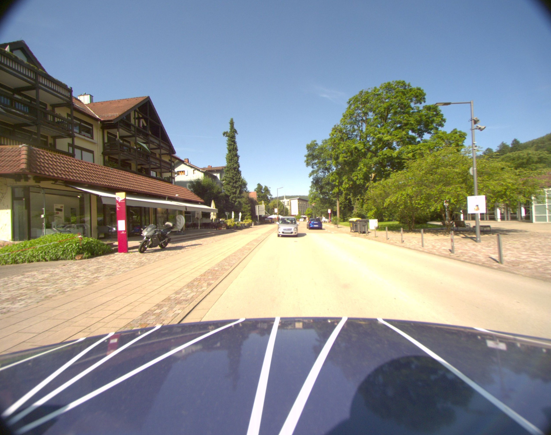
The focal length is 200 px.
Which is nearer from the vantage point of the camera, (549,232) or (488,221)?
(549,232)

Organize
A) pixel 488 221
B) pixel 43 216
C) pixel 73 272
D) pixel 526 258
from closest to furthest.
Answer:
pixel 73 272 → pixel 526 258 → pixel 43 216 → pixel 488 221

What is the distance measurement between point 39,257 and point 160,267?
4210 mm

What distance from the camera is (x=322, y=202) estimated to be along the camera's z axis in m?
52.1

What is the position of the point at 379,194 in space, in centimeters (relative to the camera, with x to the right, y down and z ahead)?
(944, -210, 1787)

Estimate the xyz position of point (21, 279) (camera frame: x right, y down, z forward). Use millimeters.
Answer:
(-6924, 1685, 5497)

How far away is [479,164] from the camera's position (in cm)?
1123

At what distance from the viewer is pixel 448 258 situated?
780 centimetres

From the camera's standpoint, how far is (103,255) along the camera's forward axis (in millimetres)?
8041

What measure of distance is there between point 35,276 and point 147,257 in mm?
2968

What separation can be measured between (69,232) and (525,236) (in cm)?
2562

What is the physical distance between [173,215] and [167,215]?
2.19m

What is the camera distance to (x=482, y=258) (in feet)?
24.3

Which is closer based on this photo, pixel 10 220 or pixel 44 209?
pixel 10 220

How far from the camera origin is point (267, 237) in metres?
16.2

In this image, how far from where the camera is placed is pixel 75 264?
703cm

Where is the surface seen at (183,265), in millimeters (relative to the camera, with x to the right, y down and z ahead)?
(-3216, 1690, 6999)

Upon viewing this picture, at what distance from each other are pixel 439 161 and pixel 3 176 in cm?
2059

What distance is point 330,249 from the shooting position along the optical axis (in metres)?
10.6

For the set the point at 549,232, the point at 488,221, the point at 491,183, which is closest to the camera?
the point at 491,183

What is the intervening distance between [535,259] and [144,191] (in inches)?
768

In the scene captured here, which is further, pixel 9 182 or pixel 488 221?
pixel 488 221

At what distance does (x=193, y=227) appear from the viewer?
88.1ft
